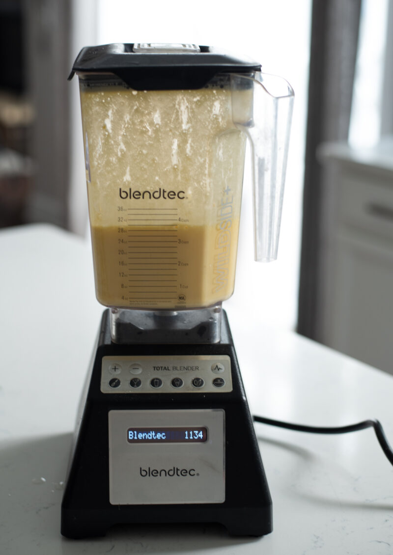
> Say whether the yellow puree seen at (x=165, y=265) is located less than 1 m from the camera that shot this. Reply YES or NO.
YES.
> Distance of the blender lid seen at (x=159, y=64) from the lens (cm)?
Roughly 75.1 cm.
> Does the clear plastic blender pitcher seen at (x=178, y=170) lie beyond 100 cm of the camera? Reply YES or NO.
NO.
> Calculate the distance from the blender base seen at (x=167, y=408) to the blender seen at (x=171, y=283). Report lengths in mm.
Roughly 105 mm.
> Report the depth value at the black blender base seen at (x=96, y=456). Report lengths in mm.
Roughly 787 mm.
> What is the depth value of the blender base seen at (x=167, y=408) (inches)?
Roughly 30.9 in.
